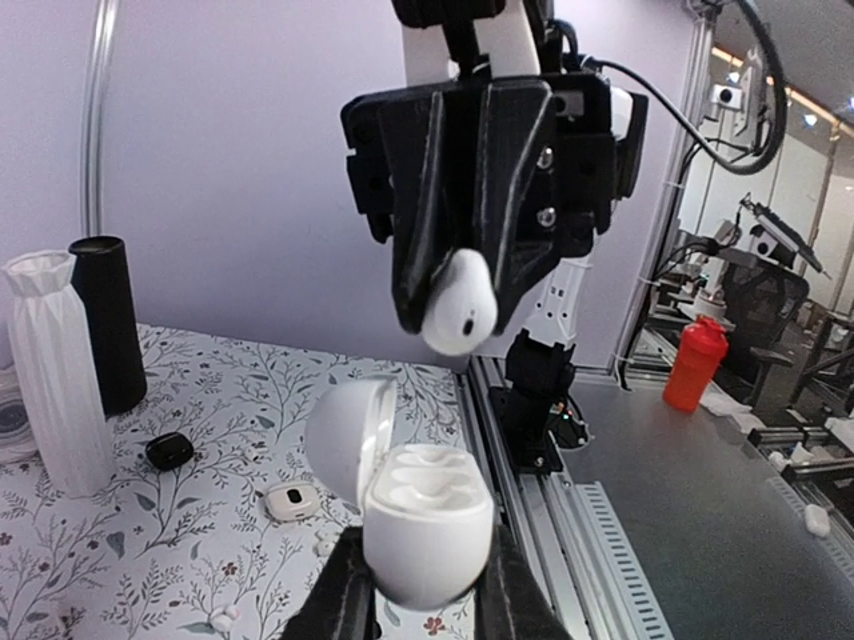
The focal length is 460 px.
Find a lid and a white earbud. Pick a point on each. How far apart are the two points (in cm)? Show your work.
Lid: at (703, 336), depth ≈ 69.9 cm
White earbud: at (461, 316), depth ≈ 9.4 cm
Gap in the image plane ≈ 48.9 cm
Depth gap = 69.9 - 9.4 = 60.5 cm
Straight-line distance = √(gap in the image plane² + depth gap²) = √(48.9² + 60.5²) = 77.8 cm
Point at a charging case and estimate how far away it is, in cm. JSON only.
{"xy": [422, 499], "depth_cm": 7.1}
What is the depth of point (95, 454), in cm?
35.3
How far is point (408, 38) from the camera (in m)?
0.15
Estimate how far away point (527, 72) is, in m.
0.15
